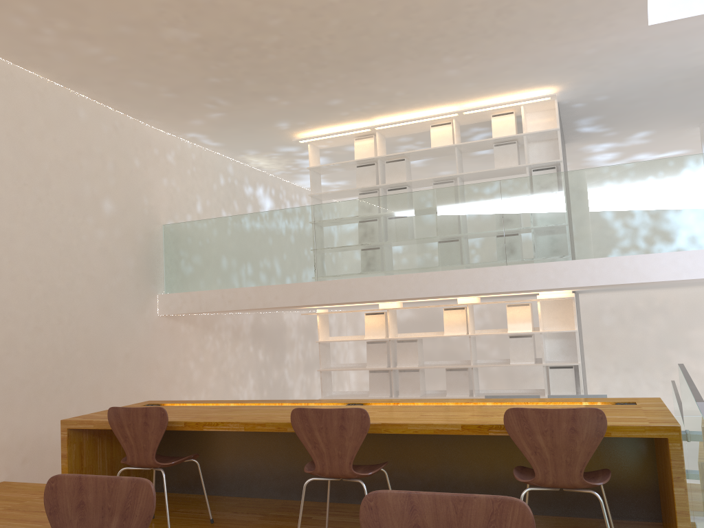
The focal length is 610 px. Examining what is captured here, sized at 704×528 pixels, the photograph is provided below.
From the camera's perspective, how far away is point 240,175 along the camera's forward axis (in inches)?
328

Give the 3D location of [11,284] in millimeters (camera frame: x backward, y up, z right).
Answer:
(-4891, -168, -2733)

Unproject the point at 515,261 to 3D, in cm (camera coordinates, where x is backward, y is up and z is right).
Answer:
(-529, 2, 142)

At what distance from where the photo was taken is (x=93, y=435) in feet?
12.0

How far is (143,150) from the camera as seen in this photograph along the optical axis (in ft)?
21.4

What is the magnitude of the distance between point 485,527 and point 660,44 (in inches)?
207

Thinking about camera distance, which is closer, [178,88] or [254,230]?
[178,88]

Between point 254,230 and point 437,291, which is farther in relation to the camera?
point 254,230

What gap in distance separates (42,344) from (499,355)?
24.3ft

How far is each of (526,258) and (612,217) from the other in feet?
2.49

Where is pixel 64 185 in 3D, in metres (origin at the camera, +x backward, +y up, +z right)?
(-5.49, 0.71, -2.58)

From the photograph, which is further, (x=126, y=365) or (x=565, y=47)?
(x=126, y=365)

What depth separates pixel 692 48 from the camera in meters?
5.42

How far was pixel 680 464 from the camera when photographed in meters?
2.36

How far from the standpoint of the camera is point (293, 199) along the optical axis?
9.82 meters

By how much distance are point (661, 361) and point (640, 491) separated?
23.9 feet

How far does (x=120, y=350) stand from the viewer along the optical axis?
234 inches

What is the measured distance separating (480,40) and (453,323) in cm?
294

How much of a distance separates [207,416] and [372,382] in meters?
3.78

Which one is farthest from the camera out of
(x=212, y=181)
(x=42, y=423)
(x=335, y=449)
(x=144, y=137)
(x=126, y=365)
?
(x=212, y=181)

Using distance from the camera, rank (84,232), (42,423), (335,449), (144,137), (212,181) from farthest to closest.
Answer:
(212,181) → (144,137) → (84,232) → (42,423) → (335,449)

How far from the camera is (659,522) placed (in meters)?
3.01

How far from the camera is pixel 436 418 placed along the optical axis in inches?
112
